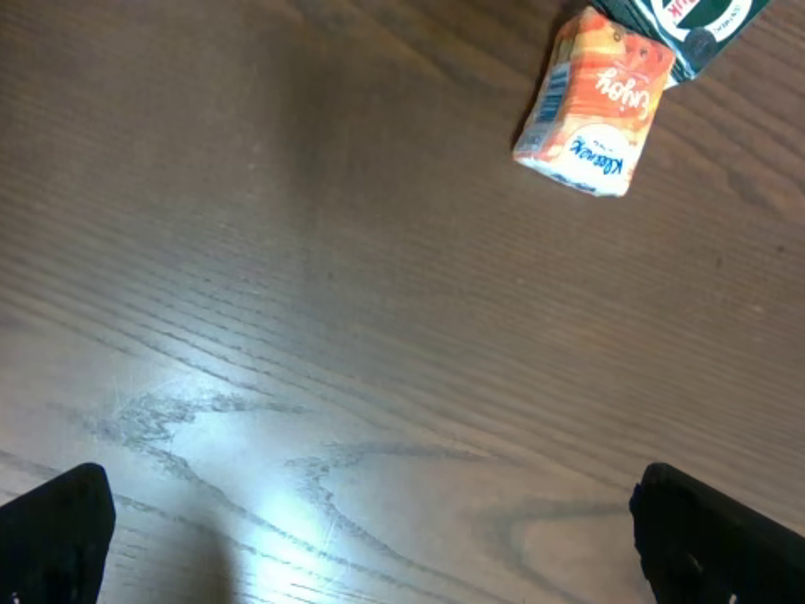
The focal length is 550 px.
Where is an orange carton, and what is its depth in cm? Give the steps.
Position in the image: (582, 141)
Edges: (543, 82), (650, 123)
Size in pixels = √((650 - 543)² + (123 - 82)²) = 115 px
True size ≈ 5.3 cm
Depth = focal length × true size / size in pixels = 550 × 5.3 / 115 = 25.3 cm
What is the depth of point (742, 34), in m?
0.292
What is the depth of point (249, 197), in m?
0.264
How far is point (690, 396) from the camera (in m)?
0.318
